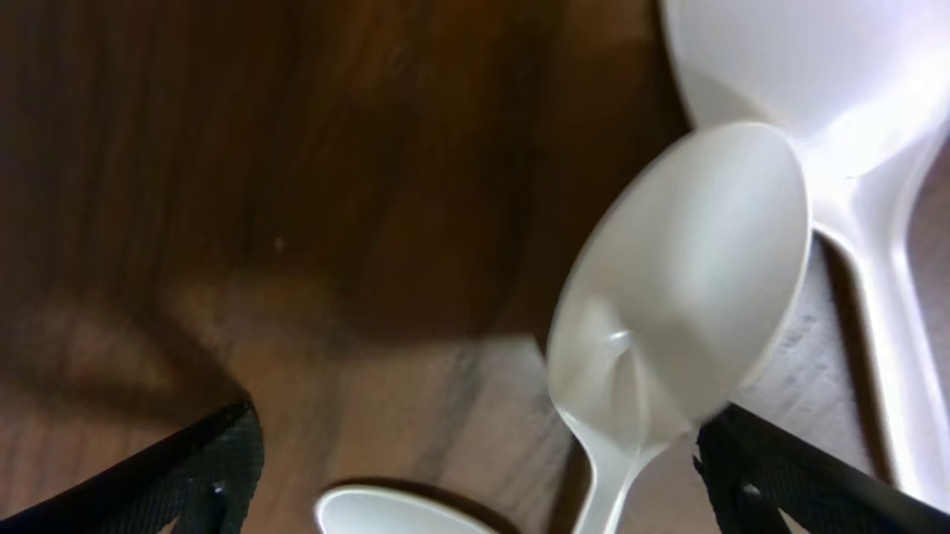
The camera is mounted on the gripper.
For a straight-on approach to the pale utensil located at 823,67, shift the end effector 5 centimeters right and 7 centimeters up.
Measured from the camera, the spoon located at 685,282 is 8 centimeters away.
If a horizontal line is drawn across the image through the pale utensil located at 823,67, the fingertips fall below it.
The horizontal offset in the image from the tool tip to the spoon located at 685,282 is 4 centimeters right.
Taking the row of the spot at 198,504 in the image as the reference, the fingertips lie above it.
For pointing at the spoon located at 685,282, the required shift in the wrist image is up.
